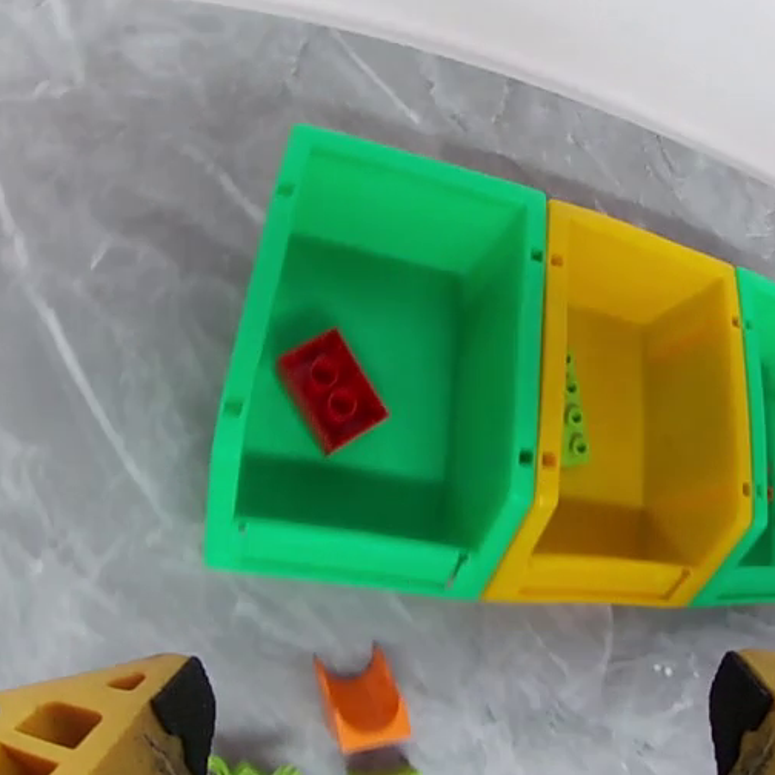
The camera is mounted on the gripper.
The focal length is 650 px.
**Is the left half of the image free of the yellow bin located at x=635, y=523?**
yes

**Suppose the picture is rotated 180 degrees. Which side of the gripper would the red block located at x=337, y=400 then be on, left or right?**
right

